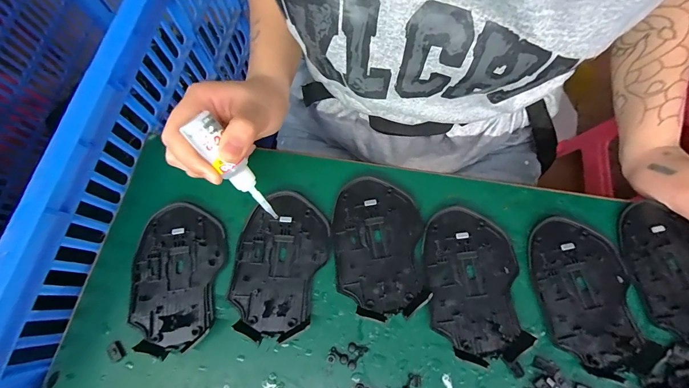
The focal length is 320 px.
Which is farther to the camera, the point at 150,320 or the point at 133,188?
the point at 133,188

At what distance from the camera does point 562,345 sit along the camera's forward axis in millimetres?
235

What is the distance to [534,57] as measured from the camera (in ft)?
0.651

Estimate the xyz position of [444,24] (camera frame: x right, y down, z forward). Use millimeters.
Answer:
(62, -105, 198)

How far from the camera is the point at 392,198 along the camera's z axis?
0.906 feet

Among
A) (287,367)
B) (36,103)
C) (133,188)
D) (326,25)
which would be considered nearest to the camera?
(326,25)

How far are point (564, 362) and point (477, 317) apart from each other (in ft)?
0.214

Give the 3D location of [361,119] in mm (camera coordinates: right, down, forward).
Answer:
(19, -86, 367)

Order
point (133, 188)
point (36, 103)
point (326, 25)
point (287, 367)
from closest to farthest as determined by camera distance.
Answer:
1. point (326, 25)
2. point (287, 367)
3. point (133, 188)
4. point (36, 103)

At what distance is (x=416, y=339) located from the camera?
239 mm

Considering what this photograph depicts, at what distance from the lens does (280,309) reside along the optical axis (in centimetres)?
24.9

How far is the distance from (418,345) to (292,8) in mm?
254

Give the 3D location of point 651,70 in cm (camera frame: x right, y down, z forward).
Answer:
(28.2, -11.4, 29.4)

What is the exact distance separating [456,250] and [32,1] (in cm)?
85.0

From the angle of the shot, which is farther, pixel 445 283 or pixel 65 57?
pixel 65 57

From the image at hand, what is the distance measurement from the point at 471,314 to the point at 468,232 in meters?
0.063

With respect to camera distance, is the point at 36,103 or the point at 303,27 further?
the point at 36,103

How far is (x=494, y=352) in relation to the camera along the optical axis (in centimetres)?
23.2

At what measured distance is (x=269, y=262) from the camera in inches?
10.27

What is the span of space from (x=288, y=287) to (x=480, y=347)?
0.495 feet

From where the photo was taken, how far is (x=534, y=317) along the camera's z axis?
245 mm

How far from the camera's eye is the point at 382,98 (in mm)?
258

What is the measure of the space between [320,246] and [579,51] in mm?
219
